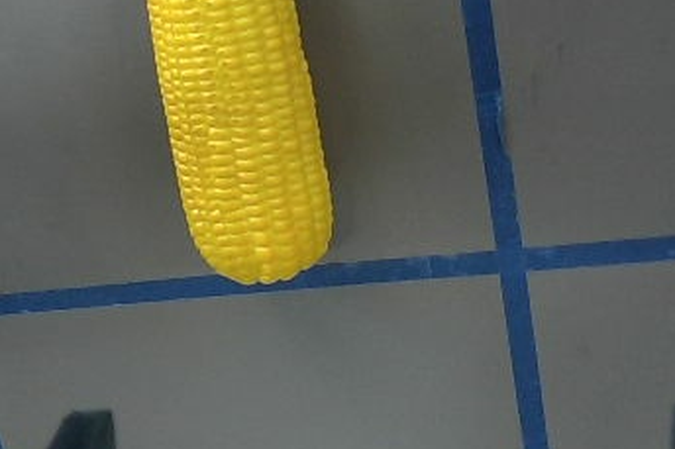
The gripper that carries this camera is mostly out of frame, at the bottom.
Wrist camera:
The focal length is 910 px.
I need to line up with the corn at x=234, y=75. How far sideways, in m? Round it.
0.04 m to the left

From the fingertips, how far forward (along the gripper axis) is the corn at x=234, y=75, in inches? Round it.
5 in

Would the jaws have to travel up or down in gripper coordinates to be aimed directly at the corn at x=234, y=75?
up

